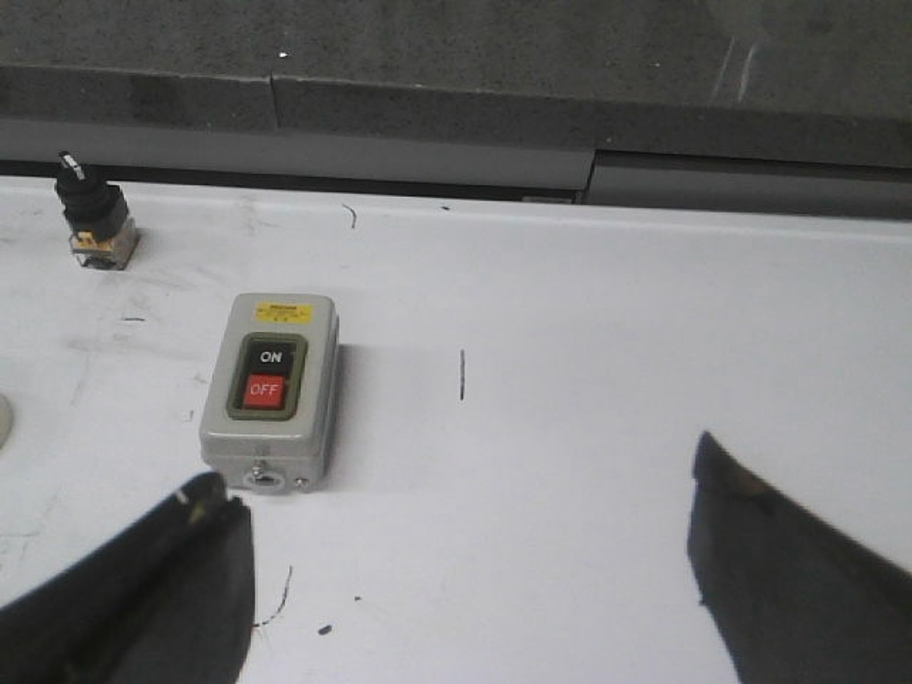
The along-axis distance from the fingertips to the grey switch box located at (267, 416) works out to 8 inches.
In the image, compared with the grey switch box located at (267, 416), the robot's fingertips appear lower.
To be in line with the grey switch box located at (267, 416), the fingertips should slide 4 inches left.
